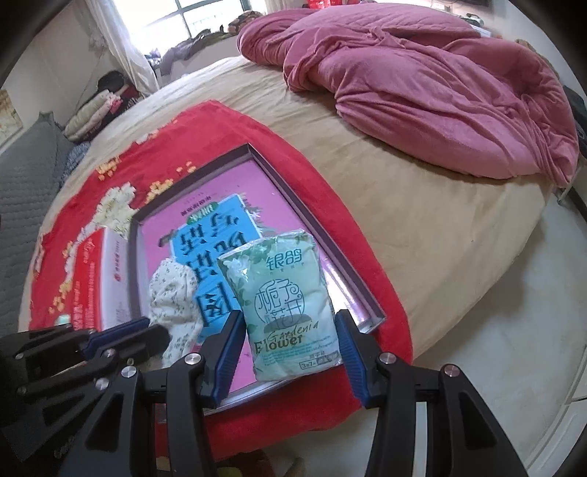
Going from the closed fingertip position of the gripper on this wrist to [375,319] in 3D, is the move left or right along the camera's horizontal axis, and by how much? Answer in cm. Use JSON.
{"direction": "right", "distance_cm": 6.8}

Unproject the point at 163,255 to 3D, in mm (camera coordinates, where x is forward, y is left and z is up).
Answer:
(271, 173, 1)

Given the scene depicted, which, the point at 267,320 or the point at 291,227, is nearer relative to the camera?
the point at 267,320

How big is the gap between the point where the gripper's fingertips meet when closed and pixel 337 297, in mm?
82

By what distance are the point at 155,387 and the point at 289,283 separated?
7.6cm

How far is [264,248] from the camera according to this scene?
0.11m

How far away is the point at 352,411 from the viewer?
0.17 m

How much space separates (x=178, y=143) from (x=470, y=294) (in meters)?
0.62

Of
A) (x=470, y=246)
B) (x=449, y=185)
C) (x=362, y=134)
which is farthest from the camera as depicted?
(x=362, y=134)

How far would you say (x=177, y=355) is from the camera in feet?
0.40

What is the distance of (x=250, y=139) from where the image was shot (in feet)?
1.19

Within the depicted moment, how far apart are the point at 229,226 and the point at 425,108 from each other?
32.2 centimetres

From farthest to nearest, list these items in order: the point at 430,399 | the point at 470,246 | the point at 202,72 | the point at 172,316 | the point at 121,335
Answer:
the point at 202,72 → the point at 470,246 → the point at 172,316 → the point at 121,335 → the point at 430,399

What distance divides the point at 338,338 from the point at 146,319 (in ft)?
0.41

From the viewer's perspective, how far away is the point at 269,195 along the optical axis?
0.915 ft

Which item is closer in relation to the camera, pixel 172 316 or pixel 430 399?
pixel 430 399

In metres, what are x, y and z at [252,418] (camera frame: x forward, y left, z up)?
(0.164, 0.035, -0.147)

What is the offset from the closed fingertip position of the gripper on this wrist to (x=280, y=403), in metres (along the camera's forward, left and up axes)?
(0.038, 0.010, -0.092)

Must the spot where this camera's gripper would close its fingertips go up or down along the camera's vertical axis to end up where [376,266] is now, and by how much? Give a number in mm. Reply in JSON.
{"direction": "up", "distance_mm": 26}

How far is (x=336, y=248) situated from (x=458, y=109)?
0.30 metres

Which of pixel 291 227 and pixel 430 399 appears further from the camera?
pixel 291 227

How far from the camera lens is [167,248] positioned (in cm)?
27.6

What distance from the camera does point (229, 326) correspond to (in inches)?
3.96

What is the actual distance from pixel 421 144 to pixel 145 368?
0.38 meters

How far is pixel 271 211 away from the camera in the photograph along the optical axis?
0.27 m

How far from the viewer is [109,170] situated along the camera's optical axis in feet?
1.54

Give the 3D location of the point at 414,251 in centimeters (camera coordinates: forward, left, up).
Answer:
(21.5, -13.2, 0.6)
